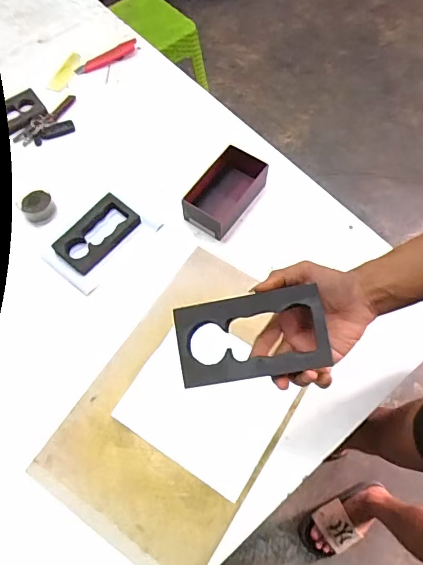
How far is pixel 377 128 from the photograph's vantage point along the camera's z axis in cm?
177.4

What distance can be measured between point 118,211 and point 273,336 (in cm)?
47.6

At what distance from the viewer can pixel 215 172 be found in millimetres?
792

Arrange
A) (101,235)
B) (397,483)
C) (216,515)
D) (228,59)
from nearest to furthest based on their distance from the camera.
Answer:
(216,515)
(101,235)
(397,483)
(228,59)

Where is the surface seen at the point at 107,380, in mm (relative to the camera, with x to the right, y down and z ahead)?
(-165, 155, 666)

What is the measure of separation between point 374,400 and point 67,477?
1.548ft

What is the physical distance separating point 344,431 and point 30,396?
0.51 m

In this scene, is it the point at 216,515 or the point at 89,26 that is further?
the point at 89,26

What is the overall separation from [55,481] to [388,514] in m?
0.81

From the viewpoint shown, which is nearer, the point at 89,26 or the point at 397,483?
the point at 89,26

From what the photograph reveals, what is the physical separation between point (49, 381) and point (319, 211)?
56.4 cm

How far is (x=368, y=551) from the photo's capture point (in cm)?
116.3

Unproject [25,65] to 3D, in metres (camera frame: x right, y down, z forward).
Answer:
(-0.471, -0.550, 1.067)

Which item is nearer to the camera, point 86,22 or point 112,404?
point 112,404

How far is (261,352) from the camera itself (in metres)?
0.45

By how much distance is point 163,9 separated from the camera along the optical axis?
1514 millimetres

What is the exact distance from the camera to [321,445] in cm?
62.3

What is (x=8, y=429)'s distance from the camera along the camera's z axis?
0.69m

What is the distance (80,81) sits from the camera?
1.01m

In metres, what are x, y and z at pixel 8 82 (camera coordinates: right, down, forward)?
(-0.508, -0.500, 1.053)

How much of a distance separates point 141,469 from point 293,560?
816 mm

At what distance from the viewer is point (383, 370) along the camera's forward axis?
2.183 feet

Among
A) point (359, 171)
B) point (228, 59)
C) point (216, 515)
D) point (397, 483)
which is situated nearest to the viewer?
point (216, 515)
